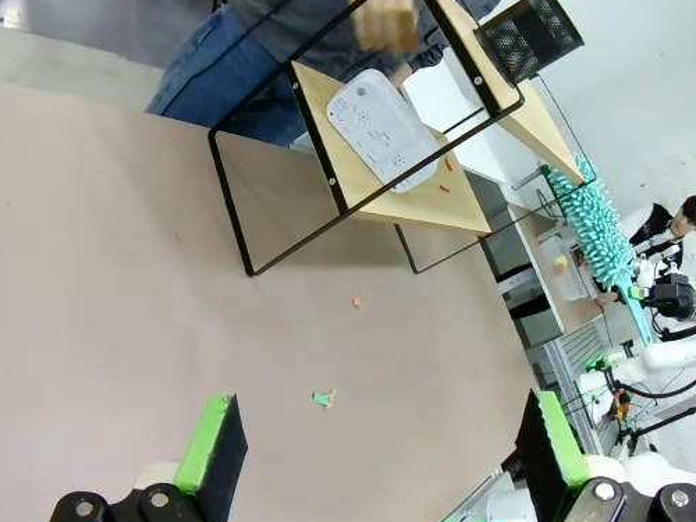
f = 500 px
the surface at (416,490) to the surface at (41,135) depth separation: 20.5 cm.
depth at the surface at (551,255): 209.6 cm.
the surface at (255,517) to the surface at (99,337) straight line: 22.5 cm.
depth at the surface at (247,425): 48.8 cm.
extra camera distance the surface at (436,416) compared to the surface at (99,337): 34.6 cm.
the surface at (255,517) distance from viewpoint: 44.1 cm.
the surface at (416,490)–the surface at (41,135) distance: 63.2 cm.
